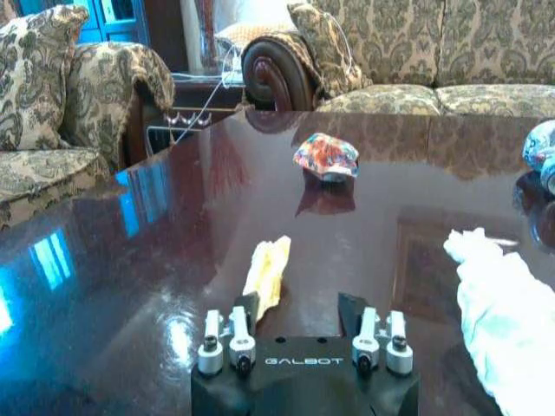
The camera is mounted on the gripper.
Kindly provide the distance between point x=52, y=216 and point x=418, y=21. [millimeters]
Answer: 1641 mm.
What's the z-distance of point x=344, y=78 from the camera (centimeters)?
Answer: 129.7 cm.
